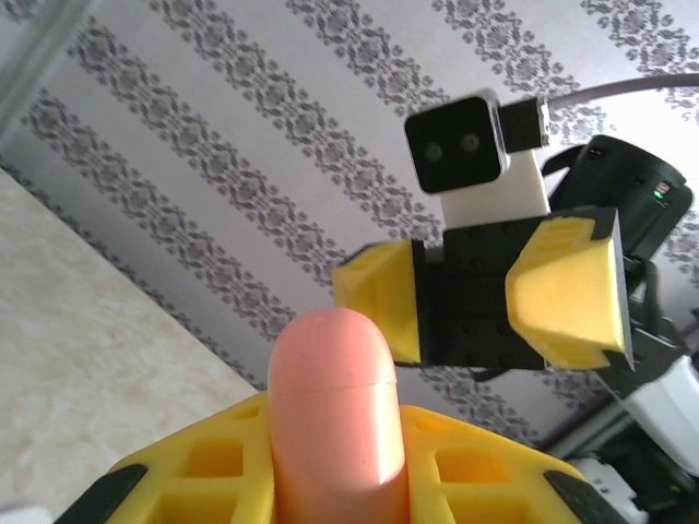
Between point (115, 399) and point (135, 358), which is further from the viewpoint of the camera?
point (135, 358)

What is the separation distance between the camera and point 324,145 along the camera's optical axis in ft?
2.096

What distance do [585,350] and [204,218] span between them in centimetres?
62.8

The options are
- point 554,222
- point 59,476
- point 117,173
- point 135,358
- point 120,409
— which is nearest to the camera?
point 554,222

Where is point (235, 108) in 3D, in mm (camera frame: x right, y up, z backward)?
(-159, 233, -636)

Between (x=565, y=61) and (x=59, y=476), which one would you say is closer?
(x=59, y=476)

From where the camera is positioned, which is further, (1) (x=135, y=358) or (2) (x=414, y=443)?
(1) (x=135, y=358)

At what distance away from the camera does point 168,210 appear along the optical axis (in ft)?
2.229

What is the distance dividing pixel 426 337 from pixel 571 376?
0.614m

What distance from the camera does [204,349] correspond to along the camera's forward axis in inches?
25.11

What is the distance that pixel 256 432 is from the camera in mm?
72

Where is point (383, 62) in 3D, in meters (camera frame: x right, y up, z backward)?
(0.059, 0.287, -0.605)

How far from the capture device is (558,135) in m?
0.613

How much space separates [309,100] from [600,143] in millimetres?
462

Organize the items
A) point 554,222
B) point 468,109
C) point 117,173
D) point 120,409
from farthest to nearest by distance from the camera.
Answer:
point 117,173, point 120,409, point 468,109, point 554,222

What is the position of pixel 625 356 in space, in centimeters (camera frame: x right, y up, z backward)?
(8.8, -2.8, -13.2)

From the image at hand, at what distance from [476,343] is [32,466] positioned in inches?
14.68

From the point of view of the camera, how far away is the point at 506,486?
0.190 ft

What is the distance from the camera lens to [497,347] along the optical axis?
19.8 centimetres

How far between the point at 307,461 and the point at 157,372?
1.749ft

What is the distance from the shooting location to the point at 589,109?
603mm

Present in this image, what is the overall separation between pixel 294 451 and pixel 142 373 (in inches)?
20.32

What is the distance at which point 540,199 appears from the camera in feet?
0.659
